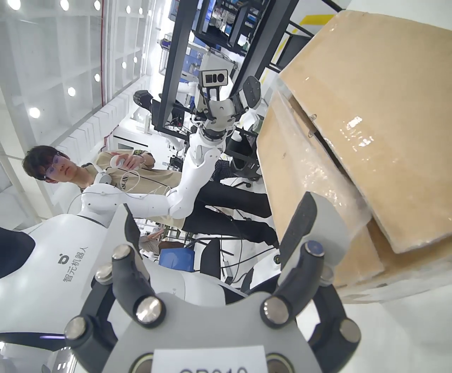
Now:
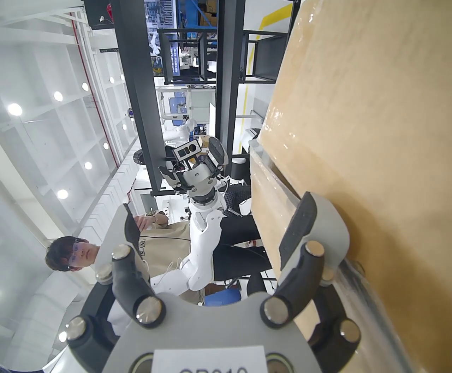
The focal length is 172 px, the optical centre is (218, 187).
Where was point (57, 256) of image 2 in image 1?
[35, 163]
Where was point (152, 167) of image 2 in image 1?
[165, 103]
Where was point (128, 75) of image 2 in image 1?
[179, 9]
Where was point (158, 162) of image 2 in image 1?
[170, 102]
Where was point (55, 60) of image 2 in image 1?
out of view
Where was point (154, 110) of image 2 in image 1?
[183, 53]
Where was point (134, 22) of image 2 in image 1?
out of view
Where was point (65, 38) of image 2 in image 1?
out of view
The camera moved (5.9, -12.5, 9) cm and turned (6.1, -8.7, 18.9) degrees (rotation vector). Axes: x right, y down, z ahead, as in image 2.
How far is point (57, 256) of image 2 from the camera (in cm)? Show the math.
Same point in image 1: (35, 163)
Lens distortion: too large to triangulate
Depth by eye: about 90.9 cm
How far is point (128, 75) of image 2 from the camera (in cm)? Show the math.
Same point in image 1: (179, 9)
Lens distortion: too large to triangulate
Depth by eye: about 51.1 cm
